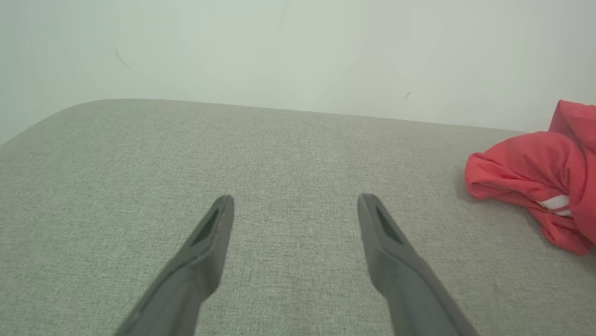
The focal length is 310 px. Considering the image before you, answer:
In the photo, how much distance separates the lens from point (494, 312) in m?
0.199

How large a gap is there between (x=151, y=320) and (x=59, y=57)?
0.745 meters

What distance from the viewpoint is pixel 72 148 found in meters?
0.327

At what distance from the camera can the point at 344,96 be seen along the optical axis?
653 mm

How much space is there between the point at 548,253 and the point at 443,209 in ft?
0.293

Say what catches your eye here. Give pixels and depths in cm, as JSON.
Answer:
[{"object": "garment", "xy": [584, 183], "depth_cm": 24.1}]

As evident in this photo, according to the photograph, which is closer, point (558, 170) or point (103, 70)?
point (558, 170)

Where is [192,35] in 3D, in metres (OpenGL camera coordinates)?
(-0.202, 0.251, -0.591)

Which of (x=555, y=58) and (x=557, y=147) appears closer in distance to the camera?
(x=557, y=147)

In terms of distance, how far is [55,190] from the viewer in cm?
26.0

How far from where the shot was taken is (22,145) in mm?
332

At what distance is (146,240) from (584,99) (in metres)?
0.889

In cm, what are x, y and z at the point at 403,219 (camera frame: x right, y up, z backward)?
(9.1, -4.5, -26.1)

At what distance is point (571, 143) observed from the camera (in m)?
0.264

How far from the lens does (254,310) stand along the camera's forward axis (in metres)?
0.185

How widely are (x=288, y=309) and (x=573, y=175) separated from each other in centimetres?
25.7

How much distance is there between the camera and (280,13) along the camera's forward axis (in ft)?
1.901

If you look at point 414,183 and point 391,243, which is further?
point 414,183
